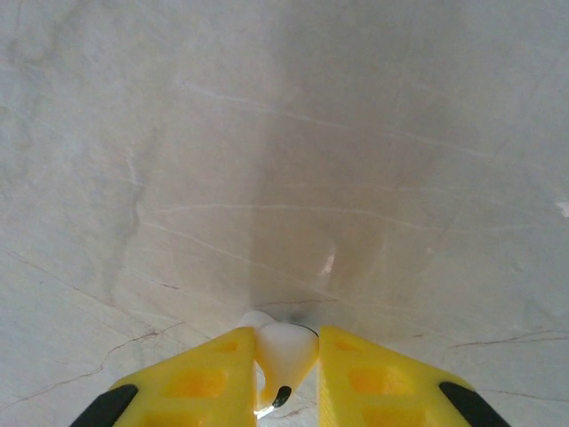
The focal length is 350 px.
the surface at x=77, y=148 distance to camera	8.4 centimeters
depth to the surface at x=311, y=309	9.3 centimeters
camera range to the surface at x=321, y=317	9.4 centimeters
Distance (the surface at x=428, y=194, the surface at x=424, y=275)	2.1 centimeters
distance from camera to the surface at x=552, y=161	6.3 centimeters
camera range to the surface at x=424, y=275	8.1 centimeters
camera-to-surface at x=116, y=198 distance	8.9 centimeters
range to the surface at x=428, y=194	7.1 centimeters
